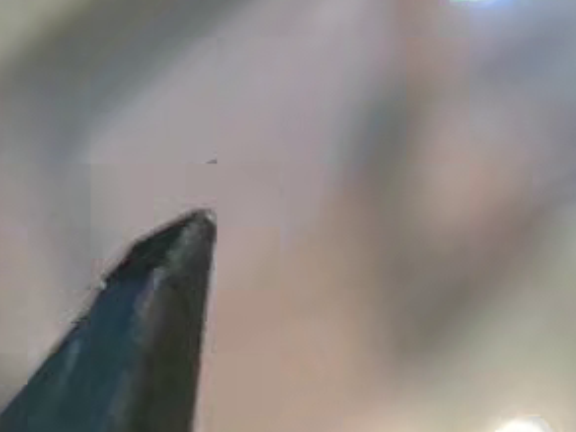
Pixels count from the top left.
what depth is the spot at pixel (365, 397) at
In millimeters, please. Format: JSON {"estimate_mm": 827}
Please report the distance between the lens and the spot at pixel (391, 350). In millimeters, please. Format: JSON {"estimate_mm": 837}
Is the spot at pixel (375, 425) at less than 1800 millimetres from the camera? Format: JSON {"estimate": true}
